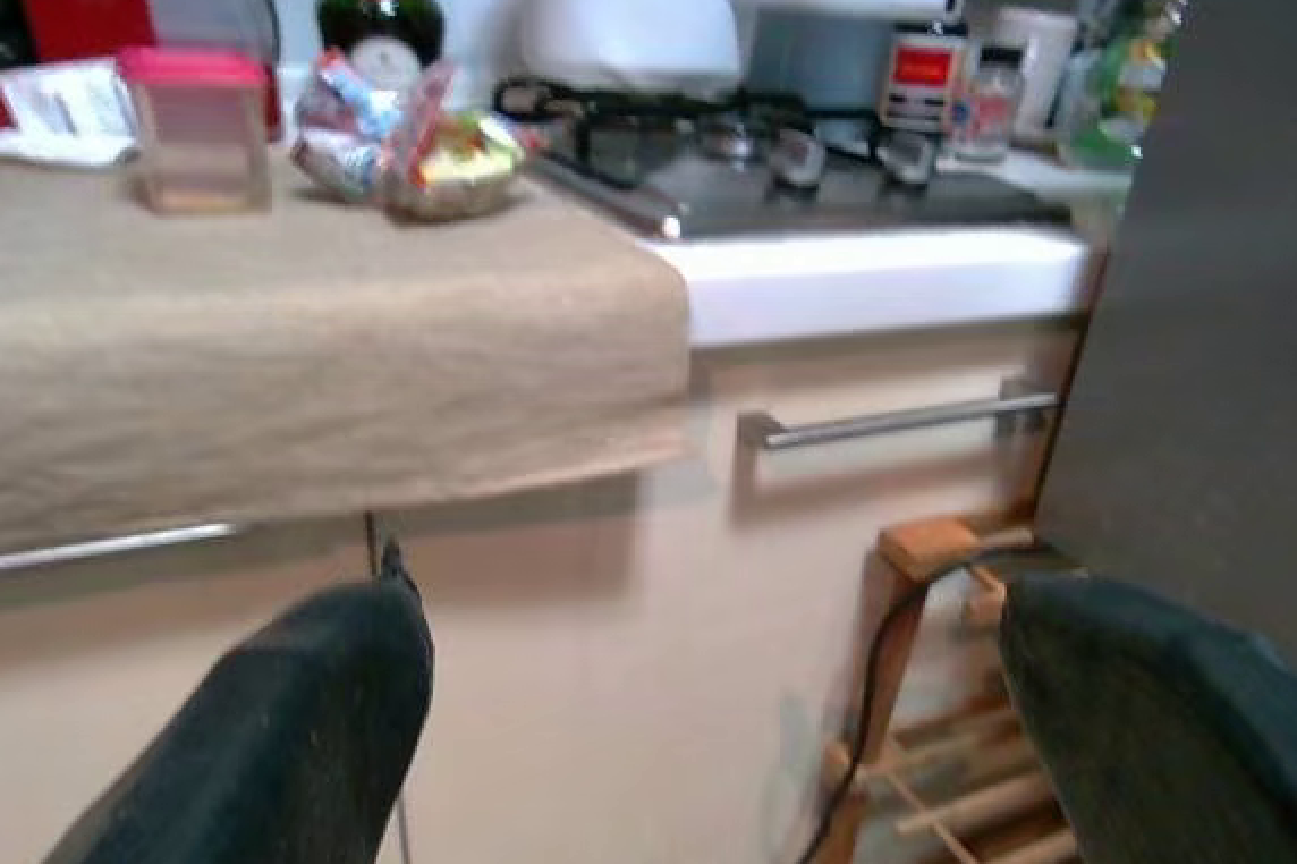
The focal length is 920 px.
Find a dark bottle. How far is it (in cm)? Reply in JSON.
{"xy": [379, 17], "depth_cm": 68.1}
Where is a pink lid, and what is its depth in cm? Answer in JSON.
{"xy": [159, 66], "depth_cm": 39.8}
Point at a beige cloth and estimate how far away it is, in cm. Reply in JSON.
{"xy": [128, 368], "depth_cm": 30.8}
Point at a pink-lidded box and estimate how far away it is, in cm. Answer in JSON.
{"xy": [193, 96], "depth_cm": 40.2}
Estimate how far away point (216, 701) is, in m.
0.067
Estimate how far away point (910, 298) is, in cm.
45.2
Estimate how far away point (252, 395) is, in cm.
32.8
